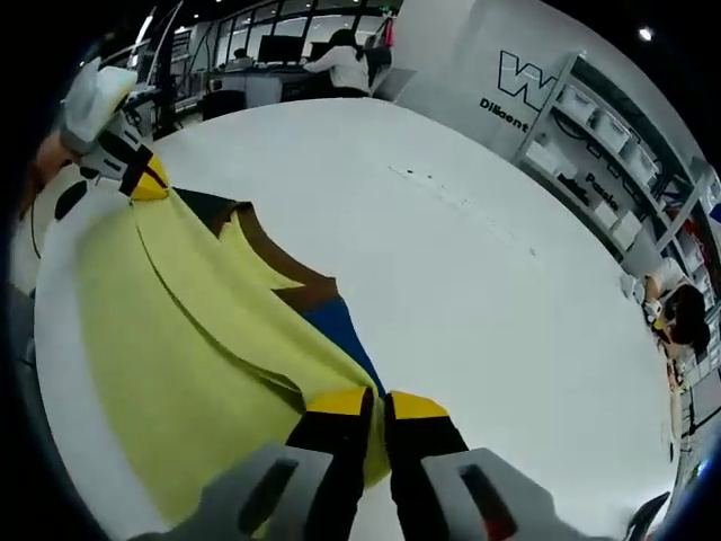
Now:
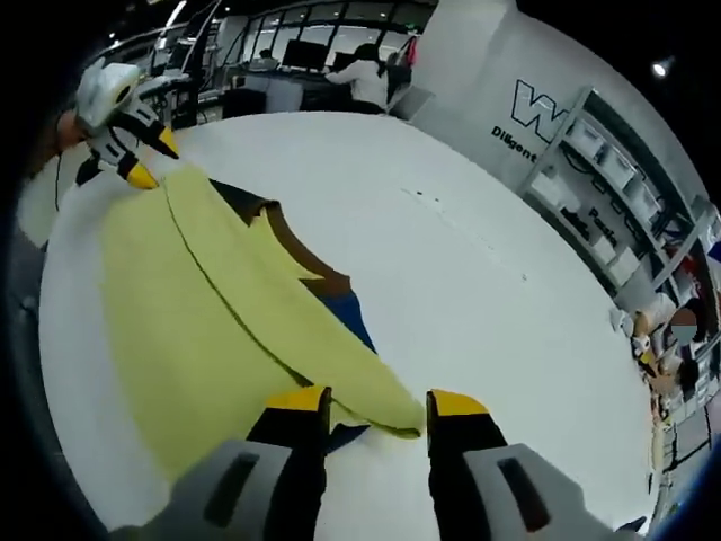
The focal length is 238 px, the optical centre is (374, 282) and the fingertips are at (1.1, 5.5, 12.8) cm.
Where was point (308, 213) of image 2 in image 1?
[288, 209]
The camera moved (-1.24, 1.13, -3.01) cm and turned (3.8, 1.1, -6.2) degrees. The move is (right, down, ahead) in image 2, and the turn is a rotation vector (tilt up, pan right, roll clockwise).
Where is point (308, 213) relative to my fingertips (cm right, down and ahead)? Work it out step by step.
Same point in image 1: (288, 209)
Lens distortion: too large to triangulate
Depth by eye ≈ 25.2 cm
Right of the camera ≈ -7.5 cm
Down from the camera ≈ -7.7 cm
Offset = (right, down, depth) - fingertips = (-7.5, -7.7, 25.2) - (1.1, 5.5, 12.8) = (-8.6, -13.2, 12.4) cm
Between the fingers? no
